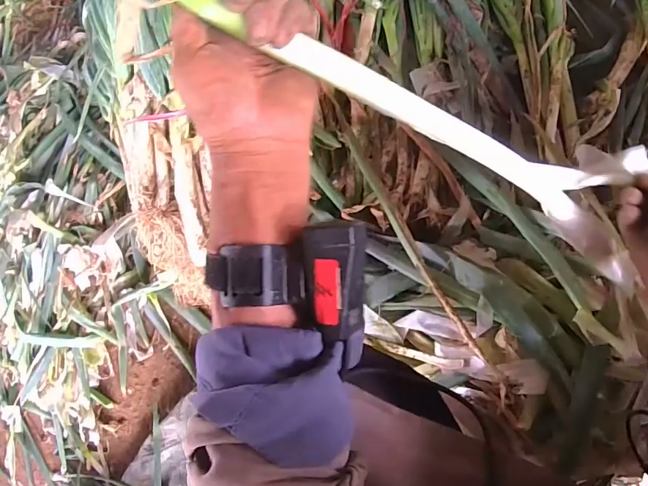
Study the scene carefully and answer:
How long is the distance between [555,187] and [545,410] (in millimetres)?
316

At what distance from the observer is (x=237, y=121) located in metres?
0.256

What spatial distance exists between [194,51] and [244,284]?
145 millimetres

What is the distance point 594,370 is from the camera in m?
0.434

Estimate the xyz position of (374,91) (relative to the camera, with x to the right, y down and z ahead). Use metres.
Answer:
(0.028, -0.099, 0.282)

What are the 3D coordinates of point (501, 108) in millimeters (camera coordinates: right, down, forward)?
(305, -252, 743)

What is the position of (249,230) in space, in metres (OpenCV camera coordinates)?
(-0.044, -0.008, 0.265)

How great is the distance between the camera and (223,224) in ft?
0.883

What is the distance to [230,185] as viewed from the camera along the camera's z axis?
26.7cm

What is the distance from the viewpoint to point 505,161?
310mm

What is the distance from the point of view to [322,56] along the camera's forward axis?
0.270m

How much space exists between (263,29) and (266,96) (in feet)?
0.136

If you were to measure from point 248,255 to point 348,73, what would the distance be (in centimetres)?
12.7

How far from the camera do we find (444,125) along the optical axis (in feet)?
0.978

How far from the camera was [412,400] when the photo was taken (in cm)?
37.0

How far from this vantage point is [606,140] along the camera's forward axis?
2.260ft
